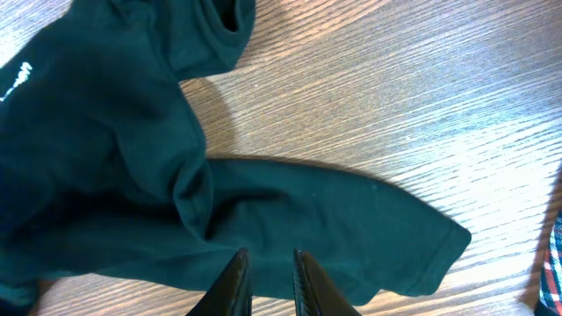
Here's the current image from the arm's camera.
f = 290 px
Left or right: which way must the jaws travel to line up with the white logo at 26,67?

Left.

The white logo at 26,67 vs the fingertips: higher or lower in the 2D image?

Higher.

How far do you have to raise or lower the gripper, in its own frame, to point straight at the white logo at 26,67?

Up by 46 mm.

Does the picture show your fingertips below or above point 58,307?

Above.

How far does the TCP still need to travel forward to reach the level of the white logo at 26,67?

Roughly 136 mm.

